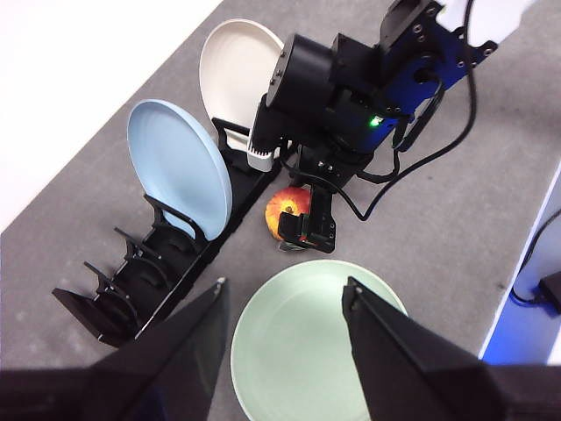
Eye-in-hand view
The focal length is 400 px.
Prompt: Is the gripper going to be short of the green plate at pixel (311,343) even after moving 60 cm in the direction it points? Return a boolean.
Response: False

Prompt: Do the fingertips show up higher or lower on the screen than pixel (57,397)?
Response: Higher.

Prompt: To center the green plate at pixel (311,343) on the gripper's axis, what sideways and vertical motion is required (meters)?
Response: 0.028 m right; 0.231 m down.

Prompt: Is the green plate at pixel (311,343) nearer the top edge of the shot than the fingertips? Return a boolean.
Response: False.

